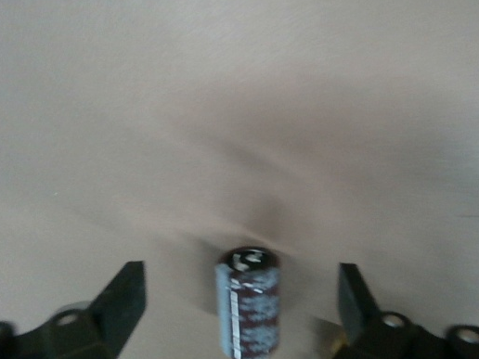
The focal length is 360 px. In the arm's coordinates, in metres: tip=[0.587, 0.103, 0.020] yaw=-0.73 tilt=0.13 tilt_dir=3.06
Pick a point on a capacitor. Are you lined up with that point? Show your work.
Capacitor: at (247, 271)
Where the gripper would land: (241, 284)
Error right in the image ≈ 0.002 m
Error up in the image ≈ 0.006 m
Image right, in the arm's axes = (cos(yaw), sin(yaw)) = (cos(-0.73), sin(-0.73)) = (0.745, -0.667)
Image up, in the arm's axes = (-sin(yaw), cos(yaw)) = (0.667, 0.745)
Move = error right · image right + error up · image up = 0.002 · (0.745, -0.667) + 0.006 · (0.667, 0.745) = (0.005, 0.003) m
Goal = tip + move = (0.587, 0.103) + (0.005, 0.003) = (0.592, 0.106) m
Distance to move = √(0.005² + 0.003²) = 0.006 m
Lined up (within 0.02 m)? 0.006 < 0.02, so yes
